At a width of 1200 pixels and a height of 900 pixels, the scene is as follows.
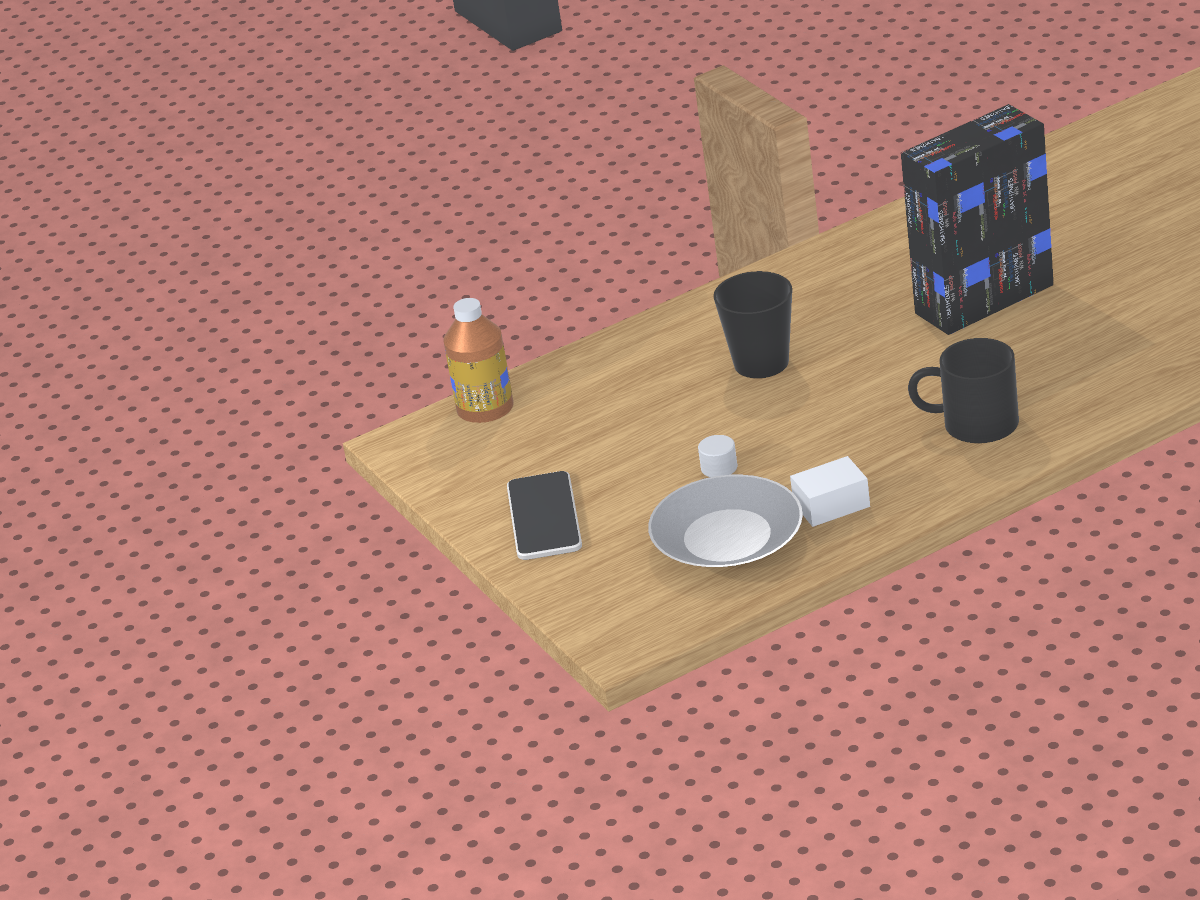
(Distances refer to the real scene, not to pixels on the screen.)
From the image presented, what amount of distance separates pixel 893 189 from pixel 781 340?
2.204 m

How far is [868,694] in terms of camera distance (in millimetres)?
4677

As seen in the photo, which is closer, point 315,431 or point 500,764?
point 500,764

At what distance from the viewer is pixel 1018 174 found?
3667 millimetres

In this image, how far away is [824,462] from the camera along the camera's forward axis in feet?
11.630

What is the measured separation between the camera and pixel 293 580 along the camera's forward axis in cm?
508.8

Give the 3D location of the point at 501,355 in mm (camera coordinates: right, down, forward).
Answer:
(-111, -106, 3668)

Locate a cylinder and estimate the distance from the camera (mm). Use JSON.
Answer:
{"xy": [717, 455], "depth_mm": 3529}

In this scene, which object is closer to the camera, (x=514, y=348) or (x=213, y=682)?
(x=213, y=682)

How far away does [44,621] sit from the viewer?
5.085m

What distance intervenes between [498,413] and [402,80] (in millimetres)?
2817

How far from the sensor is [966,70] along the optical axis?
6.149 metres

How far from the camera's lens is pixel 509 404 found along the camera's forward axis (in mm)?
3704

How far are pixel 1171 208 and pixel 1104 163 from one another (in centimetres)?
13.8

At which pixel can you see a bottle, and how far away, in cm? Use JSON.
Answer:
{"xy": [477, 365], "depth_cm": 365.2}

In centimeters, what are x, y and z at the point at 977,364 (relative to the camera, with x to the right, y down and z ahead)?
(41.4, -9.4, 357.0)

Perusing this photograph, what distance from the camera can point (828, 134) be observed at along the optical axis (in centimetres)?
601.8

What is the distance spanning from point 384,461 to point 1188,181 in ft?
3.424
